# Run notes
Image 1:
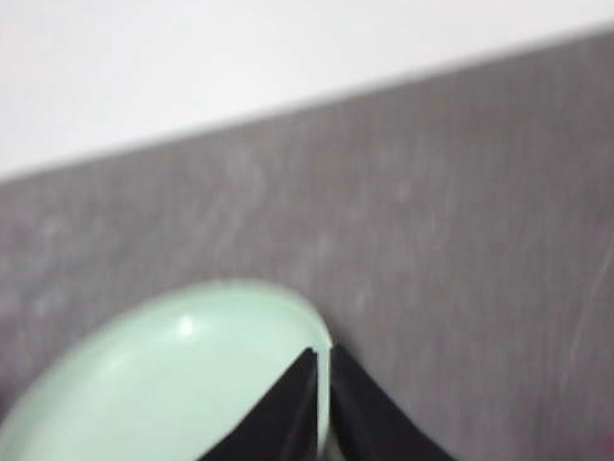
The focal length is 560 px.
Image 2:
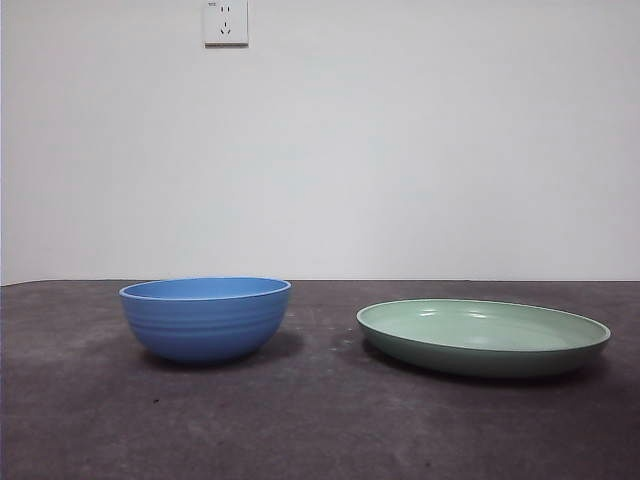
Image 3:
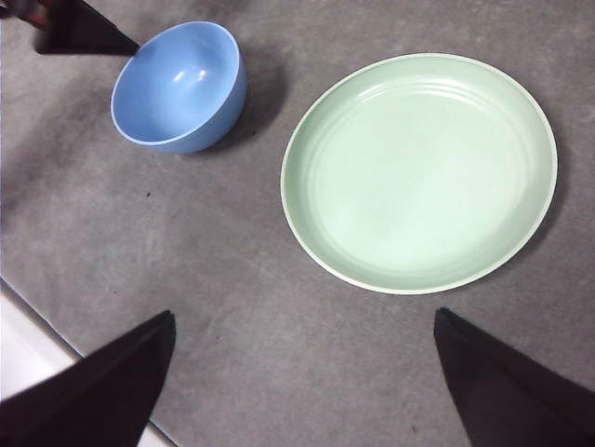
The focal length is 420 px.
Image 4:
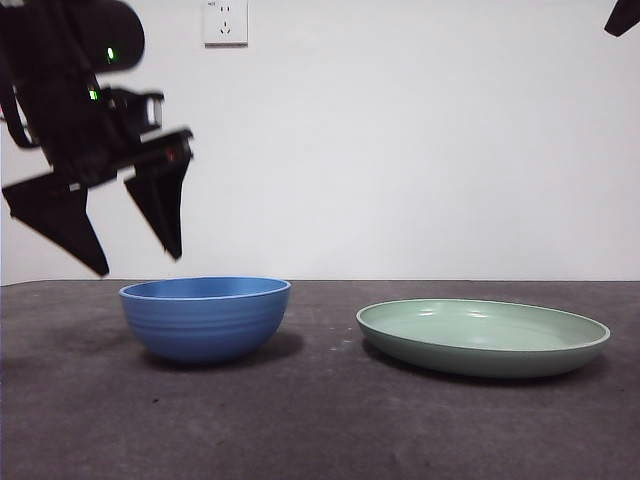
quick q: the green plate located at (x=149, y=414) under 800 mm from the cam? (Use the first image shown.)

yes

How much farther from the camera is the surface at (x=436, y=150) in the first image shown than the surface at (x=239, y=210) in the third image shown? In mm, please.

156 mm

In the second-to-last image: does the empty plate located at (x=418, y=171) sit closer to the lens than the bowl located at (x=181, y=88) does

yes

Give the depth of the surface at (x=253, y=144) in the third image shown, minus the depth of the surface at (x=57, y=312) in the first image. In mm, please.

-80 mm

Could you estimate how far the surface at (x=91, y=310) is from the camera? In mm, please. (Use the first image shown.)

around 467 mm

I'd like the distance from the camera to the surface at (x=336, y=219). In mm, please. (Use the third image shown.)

around 338 mm

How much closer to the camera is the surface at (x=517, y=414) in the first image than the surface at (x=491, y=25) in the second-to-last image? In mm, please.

101 mm

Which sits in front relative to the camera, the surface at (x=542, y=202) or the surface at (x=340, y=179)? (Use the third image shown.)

the surface at (x=542, y=202)

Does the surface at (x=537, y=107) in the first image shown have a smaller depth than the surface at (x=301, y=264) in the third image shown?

no

